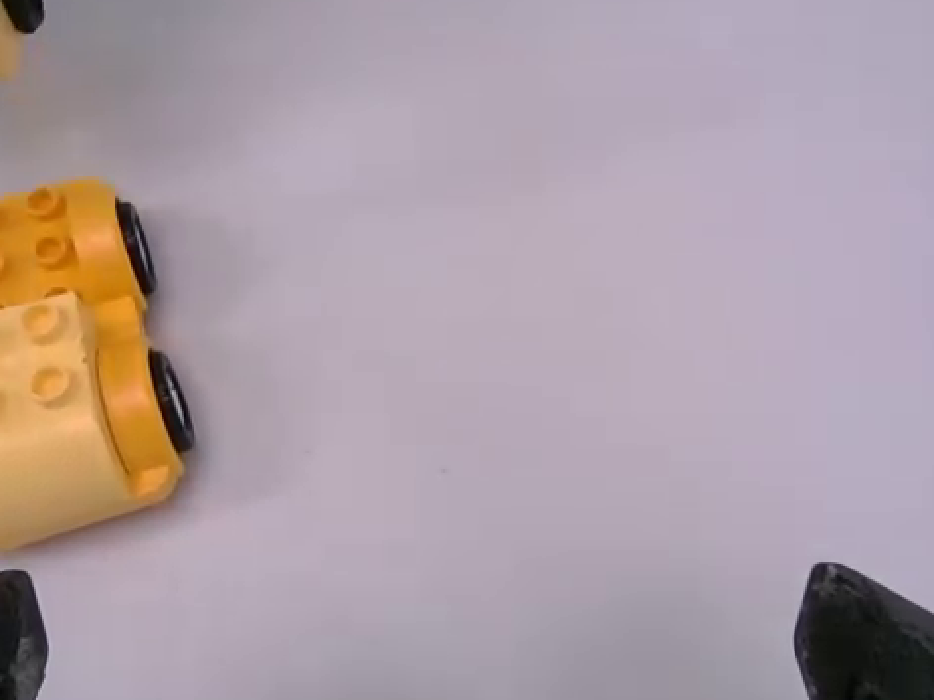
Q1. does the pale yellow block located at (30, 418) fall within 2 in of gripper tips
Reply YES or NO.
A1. NO

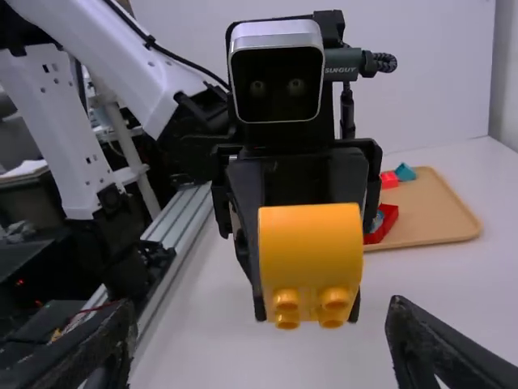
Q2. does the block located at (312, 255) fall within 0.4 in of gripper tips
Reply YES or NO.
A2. NO

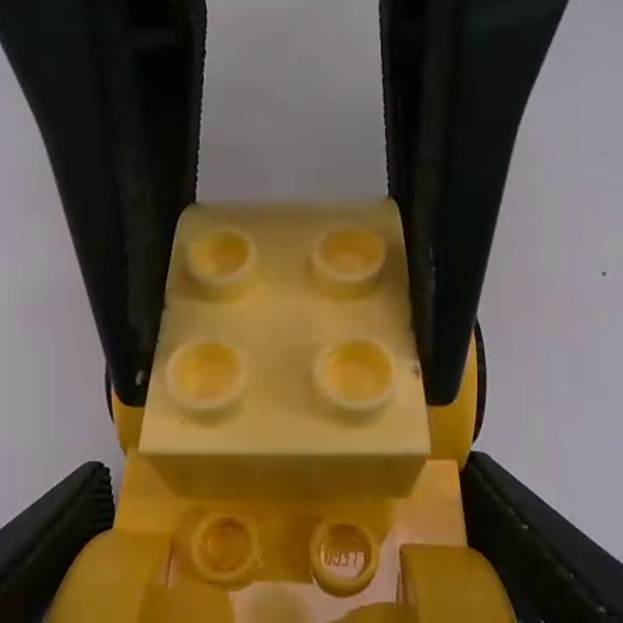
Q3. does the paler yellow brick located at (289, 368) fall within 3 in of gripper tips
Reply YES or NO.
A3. YES

